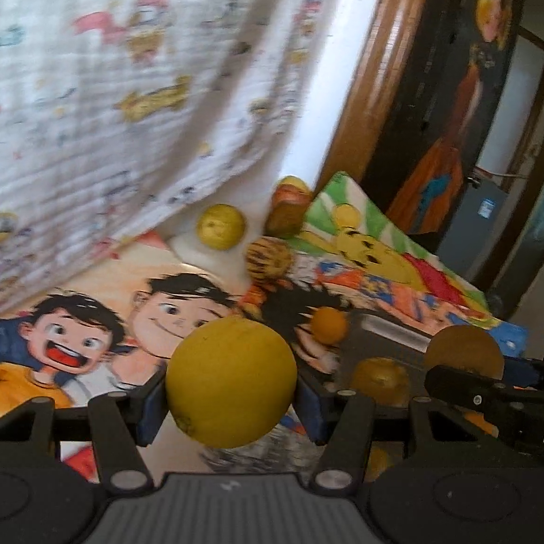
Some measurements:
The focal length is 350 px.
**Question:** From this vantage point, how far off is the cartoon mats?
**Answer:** ~24.0cm

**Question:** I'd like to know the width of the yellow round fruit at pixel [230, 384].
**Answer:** ~4.8cm

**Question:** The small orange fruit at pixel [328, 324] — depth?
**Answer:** ~31.1cm

